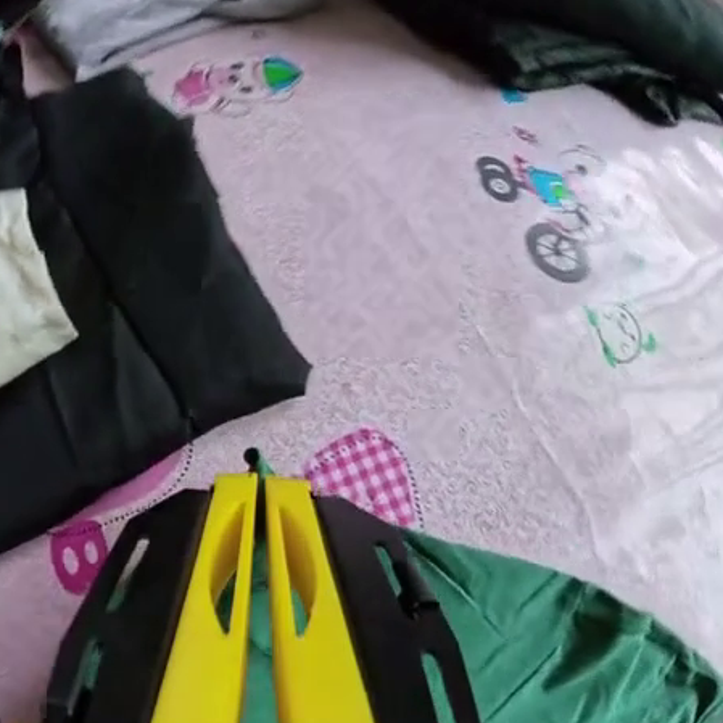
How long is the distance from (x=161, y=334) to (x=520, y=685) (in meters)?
0.328

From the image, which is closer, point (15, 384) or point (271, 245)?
point (15, 384)

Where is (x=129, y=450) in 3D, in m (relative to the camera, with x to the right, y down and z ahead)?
(-0.144, 0.052, 0.254)

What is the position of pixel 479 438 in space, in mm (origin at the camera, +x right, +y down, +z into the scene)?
(84, 51, 317)

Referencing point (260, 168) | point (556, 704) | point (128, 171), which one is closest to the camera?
point (556, 704)

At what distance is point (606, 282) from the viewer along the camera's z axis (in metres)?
0.400

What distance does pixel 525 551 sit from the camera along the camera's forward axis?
282 mm

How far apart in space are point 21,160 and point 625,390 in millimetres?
550

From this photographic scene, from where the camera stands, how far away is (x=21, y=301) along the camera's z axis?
0.207 meters

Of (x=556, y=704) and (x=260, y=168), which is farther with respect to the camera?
(x=260, y=168)

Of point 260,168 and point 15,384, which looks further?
point 260,168

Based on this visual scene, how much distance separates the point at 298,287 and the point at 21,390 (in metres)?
0.217

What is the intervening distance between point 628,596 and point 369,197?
379 mm

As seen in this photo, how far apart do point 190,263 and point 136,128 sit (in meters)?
0.157

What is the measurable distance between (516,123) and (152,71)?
43.3cm

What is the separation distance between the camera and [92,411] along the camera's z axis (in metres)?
0.251

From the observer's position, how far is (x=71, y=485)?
0.786 feet

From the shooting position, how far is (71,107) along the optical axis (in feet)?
1.184

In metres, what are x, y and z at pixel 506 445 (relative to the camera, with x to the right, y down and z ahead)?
(0.104, 0.055, 0.317)

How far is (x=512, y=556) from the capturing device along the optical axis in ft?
0.918

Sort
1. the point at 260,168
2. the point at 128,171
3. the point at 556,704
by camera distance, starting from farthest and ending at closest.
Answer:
the point at 260,168 > the point at 128,171 > the point at 556,704

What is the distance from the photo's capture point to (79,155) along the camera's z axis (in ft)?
1.039

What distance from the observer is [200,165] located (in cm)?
31.9
